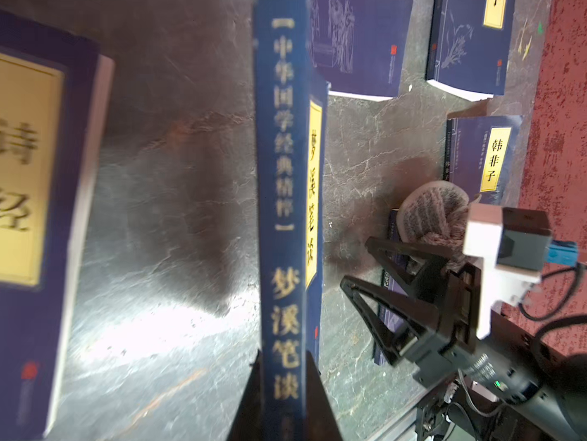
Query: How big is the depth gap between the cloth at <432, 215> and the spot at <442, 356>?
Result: 10.4 cm.
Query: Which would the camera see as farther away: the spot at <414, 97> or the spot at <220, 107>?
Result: The spot at <414, 97>.
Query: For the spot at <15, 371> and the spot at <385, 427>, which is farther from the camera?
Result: The spot at <385, 427>.
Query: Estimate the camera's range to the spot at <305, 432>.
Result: 6.6 cm.
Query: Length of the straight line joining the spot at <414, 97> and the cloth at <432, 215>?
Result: 13.1 cm.
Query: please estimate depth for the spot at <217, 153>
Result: 19.8 cm.
